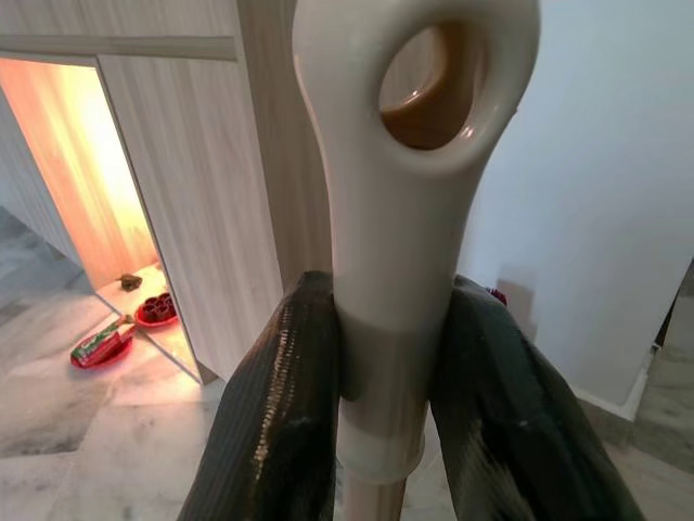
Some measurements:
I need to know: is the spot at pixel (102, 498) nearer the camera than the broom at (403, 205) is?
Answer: nope
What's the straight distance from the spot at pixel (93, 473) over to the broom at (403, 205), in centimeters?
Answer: ~111.9 centimeters
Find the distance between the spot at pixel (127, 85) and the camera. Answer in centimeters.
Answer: Approximately 67.0 centimeters.
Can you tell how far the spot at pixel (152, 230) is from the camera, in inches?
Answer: About 34.3 inches from the camera.
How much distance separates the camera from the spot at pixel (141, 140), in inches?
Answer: Maybe 28.6 inches.
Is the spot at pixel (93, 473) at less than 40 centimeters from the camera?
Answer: nope
